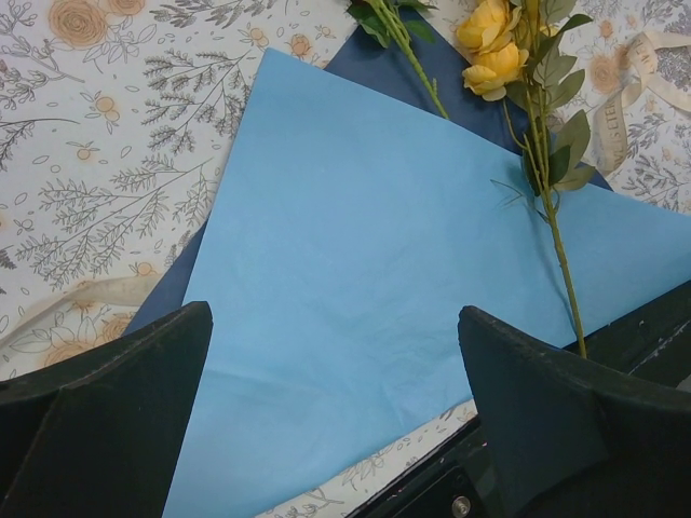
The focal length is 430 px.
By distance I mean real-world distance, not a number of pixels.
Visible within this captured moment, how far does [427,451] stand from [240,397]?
0.189 meters

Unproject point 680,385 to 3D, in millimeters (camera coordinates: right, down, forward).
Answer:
(411, 147, 500)

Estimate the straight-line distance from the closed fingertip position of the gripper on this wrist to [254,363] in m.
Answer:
0.202

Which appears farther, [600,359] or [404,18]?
[600,359]

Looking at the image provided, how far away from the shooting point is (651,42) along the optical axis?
48.8 centimetres

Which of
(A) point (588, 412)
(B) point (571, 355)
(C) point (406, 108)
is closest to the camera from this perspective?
(A) point (588, 412)

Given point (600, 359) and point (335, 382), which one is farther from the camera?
point (600, 359)

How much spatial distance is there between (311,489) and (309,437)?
0.040m

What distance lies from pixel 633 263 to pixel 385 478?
1.115 feet

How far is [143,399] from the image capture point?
0.325 ft

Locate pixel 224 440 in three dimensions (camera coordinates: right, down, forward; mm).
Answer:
(-83, 131, 309)

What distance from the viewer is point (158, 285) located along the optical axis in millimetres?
329

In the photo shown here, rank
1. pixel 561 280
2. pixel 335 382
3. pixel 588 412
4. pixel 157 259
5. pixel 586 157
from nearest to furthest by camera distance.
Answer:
1. pixel 588 412
2. pixel 157 259
3. pixel 335 382
4. pixel 561 280
5. pixel 586 157

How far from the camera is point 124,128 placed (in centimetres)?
32.8

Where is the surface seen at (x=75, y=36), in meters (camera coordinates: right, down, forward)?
(-0.201, -0.174, 0.321)

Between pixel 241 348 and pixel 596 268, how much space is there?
0.365 meters

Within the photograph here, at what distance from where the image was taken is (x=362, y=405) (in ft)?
1.172

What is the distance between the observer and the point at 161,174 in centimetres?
33.5

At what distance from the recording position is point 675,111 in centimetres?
51.9

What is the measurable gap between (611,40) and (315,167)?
0.404 meters

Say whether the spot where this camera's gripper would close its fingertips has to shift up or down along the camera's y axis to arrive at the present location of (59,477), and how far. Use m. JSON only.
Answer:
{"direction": "down", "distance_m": 0.018}

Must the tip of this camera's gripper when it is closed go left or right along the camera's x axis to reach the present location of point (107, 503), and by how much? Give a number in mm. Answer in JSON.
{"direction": "left", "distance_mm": 45}

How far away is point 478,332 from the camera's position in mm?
128

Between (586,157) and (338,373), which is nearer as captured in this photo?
(338,373)

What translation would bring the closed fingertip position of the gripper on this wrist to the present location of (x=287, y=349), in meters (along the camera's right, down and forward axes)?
(-0.039, 0.052, 0.194)

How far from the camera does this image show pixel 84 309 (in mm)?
314

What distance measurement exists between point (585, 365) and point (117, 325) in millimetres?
319
